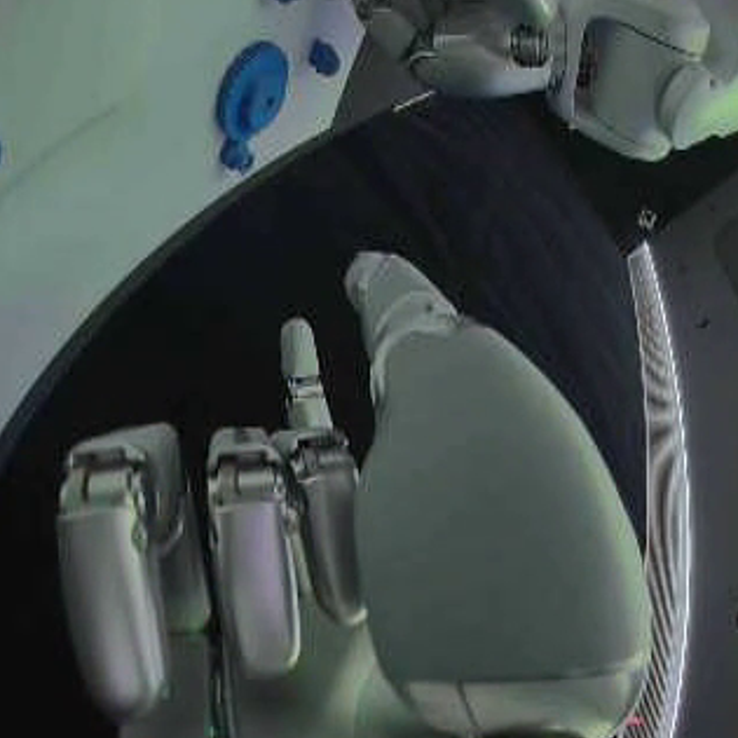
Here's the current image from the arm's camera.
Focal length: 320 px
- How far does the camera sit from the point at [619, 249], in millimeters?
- Roughly 1864 millimeters.
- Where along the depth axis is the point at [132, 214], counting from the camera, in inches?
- 6.4 inches, roughly.
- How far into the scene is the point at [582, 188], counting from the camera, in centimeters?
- The camera is 189.2 centimeters from the point at [582, 188].
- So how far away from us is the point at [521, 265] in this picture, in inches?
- It's roughly 43.9 inches from the lens.
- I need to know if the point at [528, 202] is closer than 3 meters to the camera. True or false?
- True.
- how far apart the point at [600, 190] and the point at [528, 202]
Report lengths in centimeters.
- 130.6 centimeters
